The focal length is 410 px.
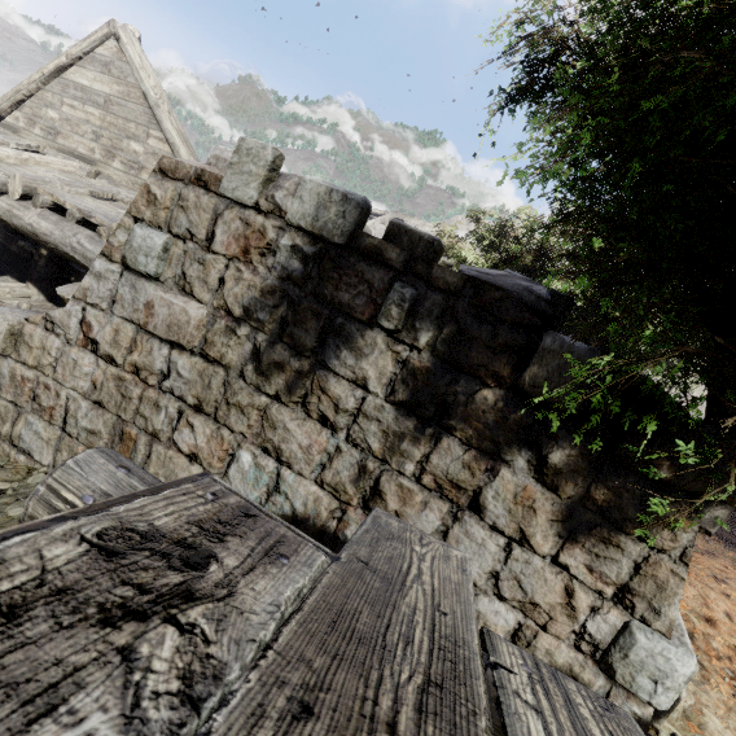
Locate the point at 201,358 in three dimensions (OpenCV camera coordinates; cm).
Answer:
(-135, -8, 338)

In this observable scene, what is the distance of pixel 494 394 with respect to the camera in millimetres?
2678

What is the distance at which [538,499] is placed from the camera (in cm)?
261

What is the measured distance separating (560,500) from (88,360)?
4.00 m

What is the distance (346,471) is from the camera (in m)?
3.03

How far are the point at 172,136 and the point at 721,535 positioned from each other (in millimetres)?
13753

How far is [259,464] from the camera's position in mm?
3239

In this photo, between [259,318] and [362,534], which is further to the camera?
[259,318]

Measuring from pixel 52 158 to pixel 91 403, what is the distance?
8143 mm

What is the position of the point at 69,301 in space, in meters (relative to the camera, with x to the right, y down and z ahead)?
(-2.70, -0.60, 3.77)

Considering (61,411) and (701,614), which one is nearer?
(61,411)

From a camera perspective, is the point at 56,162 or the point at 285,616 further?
the point at 56,162

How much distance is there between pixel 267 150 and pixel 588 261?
2.40 metres

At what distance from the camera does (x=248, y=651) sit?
726 millimetres

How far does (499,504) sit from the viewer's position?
270 cm

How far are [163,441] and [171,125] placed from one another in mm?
8079

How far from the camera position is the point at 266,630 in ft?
2.61

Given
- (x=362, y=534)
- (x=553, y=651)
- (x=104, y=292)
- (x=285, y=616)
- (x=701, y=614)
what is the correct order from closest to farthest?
(x=285, y=616)
(x=362, y=534)
(x=553, y=651)
(x=104, y=292)
(x=701, y=614)

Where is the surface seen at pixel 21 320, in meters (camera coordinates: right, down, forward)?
(-3.27, -0.44, 3.94)

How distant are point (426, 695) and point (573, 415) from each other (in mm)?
1990

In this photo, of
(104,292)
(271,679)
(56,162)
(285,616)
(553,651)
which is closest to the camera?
(271,679)

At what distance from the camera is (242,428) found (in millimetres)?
3277

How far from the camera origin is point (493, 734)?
799 mm
